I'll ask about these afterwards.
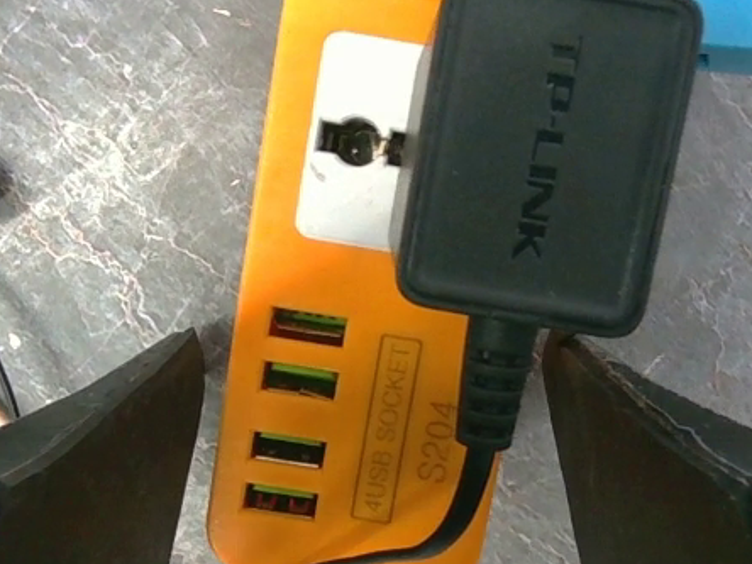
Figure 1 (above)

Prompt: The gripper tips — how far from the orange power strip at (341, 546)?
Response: 4.0 cm.

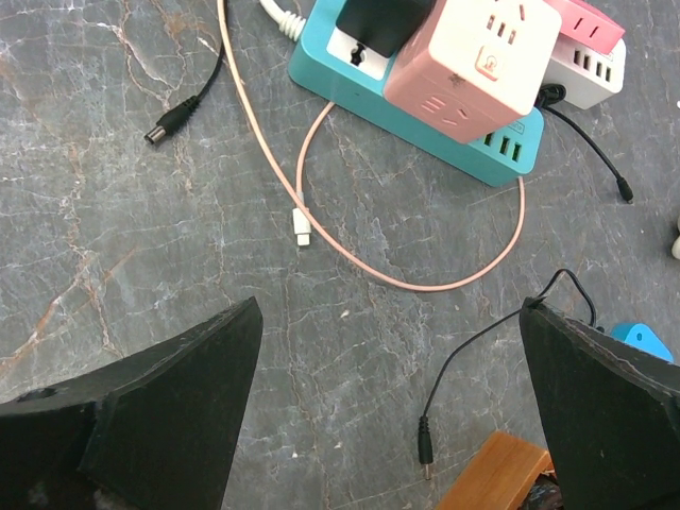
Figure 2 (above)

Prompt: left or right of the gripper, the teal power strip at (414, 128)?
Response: Right.

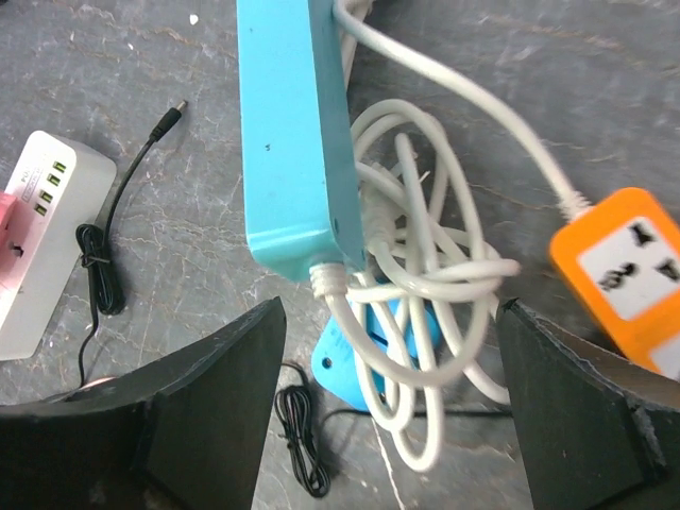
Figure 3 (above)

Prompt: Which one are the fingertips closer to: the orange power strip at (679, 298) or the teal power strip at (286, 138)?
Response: The teal power strip.

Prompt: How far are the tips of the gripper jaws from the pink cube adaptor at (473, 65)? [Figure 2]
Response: 12.3 cm.

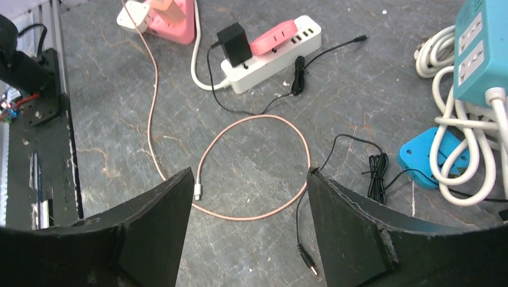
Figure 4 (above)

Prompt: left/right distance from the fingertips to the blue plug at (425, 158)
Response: Right 19.4 cm.

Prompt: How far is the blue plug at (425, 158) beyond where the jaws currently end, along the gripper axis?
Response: 8.8 cm.

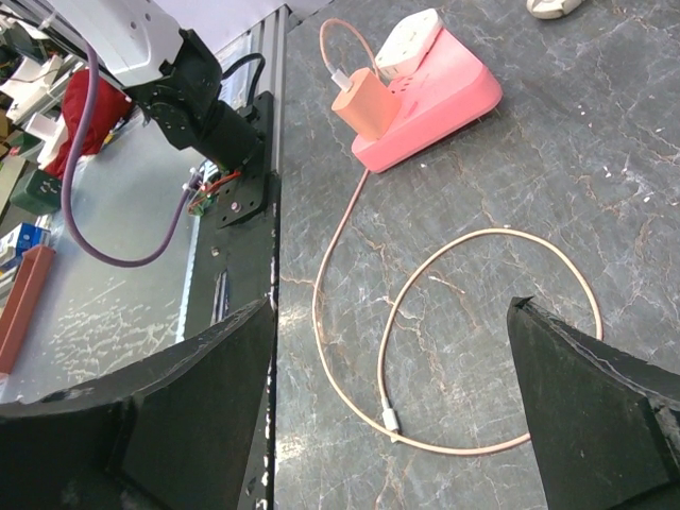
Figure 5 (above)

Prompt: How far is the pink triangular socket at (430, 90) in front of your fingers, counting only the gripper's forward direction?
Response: 25.6 cm.

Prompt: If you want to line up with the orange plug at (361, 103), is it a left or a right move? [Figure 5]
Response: Left.

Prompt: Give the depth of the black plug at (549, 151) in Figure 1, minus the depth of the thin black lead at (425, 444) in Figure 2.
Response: -20.0 cm.

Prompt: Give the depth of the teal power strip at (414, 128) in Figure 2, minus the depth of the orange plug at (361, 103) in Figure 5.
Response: -9.6 cm.

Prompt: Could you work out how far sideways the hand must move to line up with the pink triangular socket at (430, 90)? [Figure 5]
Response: Right 3.0 cm.

